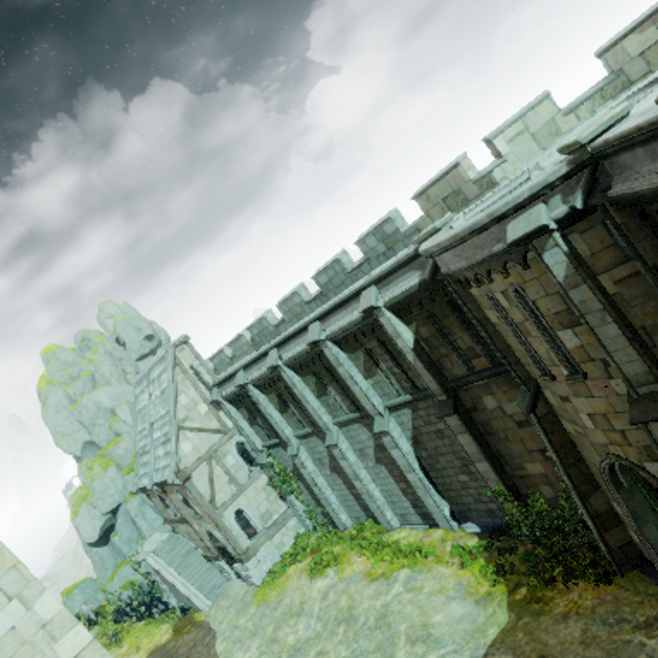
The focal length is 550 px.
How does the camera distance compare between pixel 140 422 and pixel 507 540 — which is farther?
pixel 140 422

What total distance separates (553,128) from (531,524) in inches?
504

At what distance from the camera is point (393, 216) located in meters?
22.0

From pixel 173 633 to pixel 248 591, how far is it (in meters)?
6.04

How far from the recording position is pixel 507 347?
15.1 m

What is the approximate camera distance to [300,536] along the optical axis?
1180 inches

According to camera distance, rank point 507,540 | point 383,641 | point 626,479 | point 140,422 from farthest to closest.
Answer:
point 140,422, point 507,540, point 383,641, point 626,479

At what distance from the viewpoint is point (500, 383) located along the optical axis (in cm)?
1809

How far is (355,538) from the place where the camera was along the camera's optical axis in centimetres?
2629

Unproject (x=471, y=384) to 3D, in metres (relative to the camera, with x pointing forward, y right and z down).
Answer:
(18.89, 4.59, 1.93)

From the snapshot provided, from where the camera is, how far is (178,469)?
28620mm

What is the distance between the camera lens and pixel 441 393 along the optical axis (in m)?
19.4

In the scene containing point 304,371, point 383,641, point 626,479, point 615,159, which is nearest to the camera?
point 615,159

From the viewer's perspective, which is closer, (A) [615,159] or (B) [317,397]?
(A) [615,159]

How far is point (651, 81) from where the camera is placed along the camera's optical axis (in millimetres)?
14892

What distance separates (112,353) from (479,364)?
138 ft

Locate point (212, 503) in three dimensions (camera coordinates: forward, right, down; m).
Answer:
(28.96, -6.41, 9.59)

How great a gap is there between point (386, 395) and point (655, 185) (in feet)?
46.3

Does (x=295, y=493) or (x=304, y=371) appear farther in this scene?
(x=295, y=493)

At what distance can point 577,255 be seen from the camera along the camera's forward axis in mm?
11313

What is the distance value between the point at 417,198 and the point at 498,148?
10.4 feet

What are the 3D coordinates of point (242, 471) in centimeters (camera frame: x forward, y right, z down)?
(3056, -505, 816)

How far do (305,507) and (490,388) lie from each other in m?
16.3
